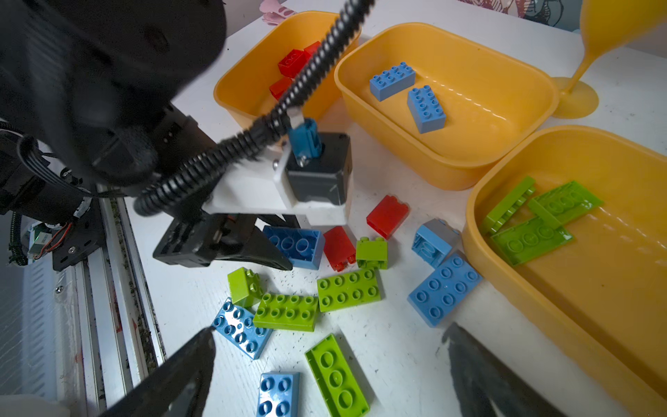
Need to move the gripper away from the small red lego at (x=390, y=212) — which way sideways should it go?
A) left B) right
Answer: A
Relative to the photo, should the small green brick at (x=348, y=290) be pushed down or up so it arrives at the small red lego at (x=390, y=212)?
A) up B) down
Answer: A
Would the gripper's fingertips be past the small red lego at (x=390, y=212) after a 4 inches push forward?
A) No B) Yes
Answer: A
